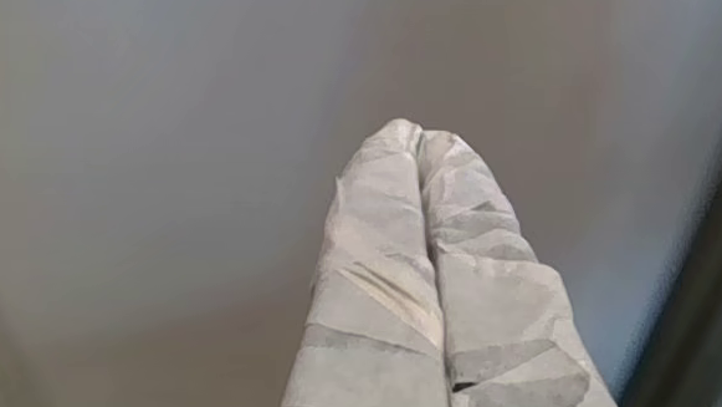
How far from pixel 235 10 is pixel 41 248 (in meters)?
0.162

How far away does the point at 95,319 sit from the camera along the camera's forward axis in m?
0.468

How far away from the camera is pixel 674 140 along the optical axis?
0.605 m

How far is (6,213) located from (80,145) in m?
0.052

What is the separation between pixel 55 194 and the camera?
0.395 m

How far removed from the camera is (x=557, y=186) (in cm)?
57.4

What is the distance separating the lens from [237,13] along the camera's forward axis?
36.7 centimetres

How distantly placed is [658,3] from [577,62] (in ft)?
0.197

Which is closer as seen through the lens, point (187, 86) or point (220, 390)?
point (187, 86)

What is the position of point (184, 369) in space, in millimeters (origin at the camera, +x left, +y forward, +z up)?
(117, 531, -109)

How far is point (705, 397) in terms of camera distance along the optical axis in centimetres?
83.0

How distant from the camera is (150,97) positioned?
14.90 inches

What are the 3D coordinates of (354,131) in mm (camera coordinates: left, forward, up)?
(4, 447, 40)

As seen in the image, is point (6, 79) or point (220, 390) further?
point (220, 390)

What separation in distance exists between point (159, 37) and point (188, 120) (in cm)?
5.0

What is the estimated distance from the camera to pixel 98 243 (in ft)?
1.404

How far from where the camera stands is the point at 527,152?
53.1 cm

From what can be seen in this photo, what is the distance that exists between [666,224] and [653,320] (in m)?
0.170

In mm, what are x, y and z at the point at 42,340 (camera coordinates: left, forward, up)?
(184, 462, -79)

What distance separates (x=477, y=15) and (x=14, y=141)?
9.45 inches
